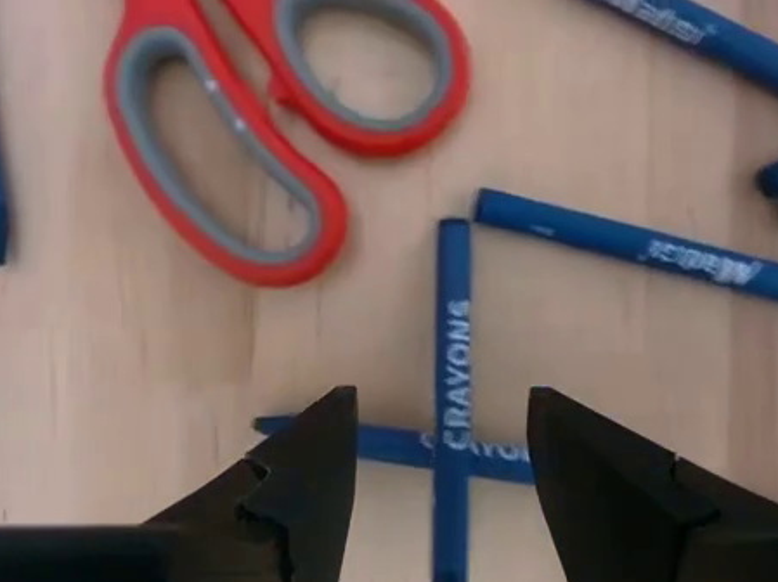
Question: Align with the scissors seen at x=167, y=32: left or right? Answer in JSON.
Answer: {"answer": "left"}

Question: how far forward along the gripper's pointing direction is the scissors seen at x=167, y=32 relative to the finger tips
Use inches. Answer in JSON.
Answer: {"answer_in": 1.8}

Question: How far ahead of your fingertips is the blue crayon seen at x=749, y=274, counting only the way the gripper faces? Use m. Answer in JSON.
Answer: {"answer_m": 0.019}

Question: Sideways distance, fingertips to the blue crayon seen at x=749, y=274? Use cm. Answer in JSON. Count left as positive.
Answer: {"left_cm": -6.6}

